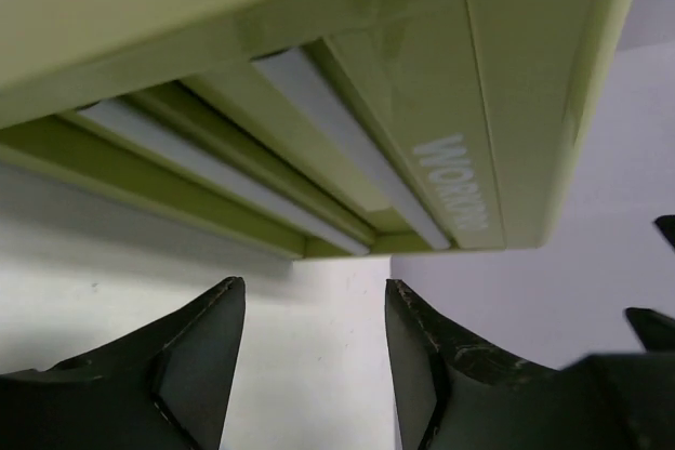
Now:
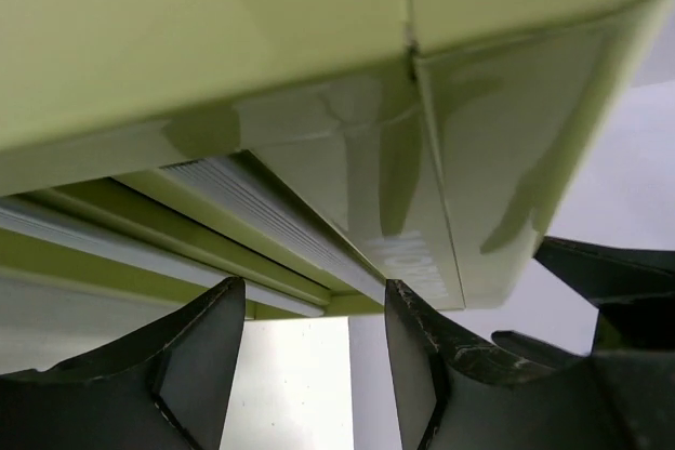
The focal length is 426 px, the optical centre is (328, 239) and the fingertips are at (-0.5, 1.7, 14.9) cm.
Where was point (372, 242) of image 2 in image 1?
[418, 150]
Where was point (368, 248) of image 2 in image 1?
[414, 158]
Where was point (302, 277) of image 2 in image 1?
[350, 213]
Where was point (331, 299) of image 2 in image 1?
[376, 238]
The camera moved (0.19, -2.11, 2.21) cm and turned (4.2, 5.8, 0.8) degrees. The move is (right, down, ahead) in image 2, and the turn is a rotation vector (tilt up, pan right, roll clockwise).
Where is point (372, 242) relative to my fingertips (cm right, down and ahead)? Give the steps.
Same point in image 1: (418, 150)
Lens distortion: small
With the camera's turn undone = (418, 150) rotated by (-4.2, -5.8, -0.8) degrees = (372, 182)
Disparity in y = 182 - 242 = -60 px
Pixels from centre = 182 - 239 = -57 px
Depth = (focal length * move down - pixels from centre * move ahead) / disparity = (426 * (-2.11) - (-57) * 2.21) / (-60) = (-898.86 - (-125.97)) / (-60) = -772.89 / (-60) = 12.9 cm
Right of the camera = (x - centre x) * depth / focal length = (372 - 328) * 12.9 / 426 = 1.3 cm
Down from the camera = (y - centre y) * depth / focal length = (242 - 239) * 12.9 / 426 = 0.1 cm
Offset = (right, down, depth) - fingertips = (1.3, 0.1, 12.9) - (-0.5, 1.7, 14.9) = (1.8, -1.6, -2.0) cm
Would closing now pinch that exact spot? no
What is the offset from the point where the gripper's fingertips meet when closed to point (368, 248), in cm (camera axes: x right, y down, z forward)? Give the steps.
Same point in image 1: (414, 158)
Lens distortion: small
With the camera's turn undone = (414, 158) rotated by (-4.2, -5.8, -0.8) degrees = (368, 190)
Disparity in y = 190 - 248 = -58 px
Pixels from centre = 190 - 239 = -49 px
Depth = (focal length * move down - pixels from centre * move ahead) / disparity = (426 * (-2.11) - (-49) * 2.21) / (-58) = (-898.86 - (-108.29)) / (-58) = -790.57 / (-58) = 13.6 cm
Right of the camera = (x - centre x) * depth / focal length = (368 - 328) * 13.6 / 426 = 1.3 cm
Down from the camera = (y - centre y) * depth / focal length = (248 - 239) * 13.6 / 426 = 0.3 cm
Offset = (right, down, depth) - fingertips = (1.3, 0.3, 13.6) - (-0.5, 1.7, 14.9) = (1.8, -1.4, -1.3) cm
Would closing now pinch that exact spot? no
